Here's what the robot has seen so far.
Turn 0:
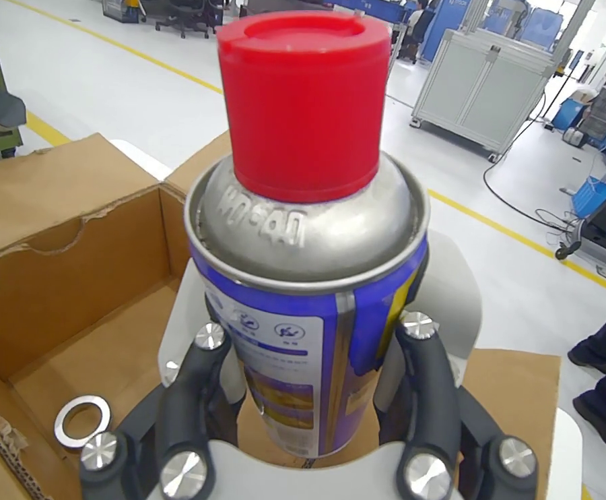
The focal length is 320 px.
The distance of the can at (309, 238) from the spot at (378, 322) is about 0.03 meters.
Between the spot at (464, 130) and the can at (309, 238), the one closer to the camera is the can at (309, 238).
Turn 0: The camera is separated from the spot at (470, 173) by 2.57 meters.
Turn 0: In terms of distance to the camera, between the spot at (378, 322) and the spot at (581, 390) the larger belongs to the spot at (581, 390).
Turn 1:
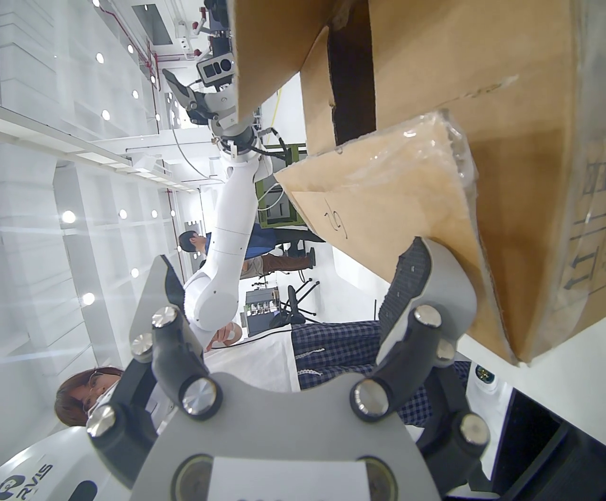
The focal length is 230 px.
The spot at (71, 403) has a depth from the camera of 0.57 meters.
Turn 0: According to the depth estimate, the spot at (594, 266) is 1.91 meters from the camera.
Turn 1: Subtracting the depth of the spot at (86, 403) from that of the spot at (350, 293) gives 1.59 meters.
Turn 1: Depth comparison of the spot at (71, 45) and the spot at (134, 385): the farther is the spot at (71, 45).
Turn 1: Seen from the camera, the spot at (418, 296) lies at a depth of 0.08 meters.
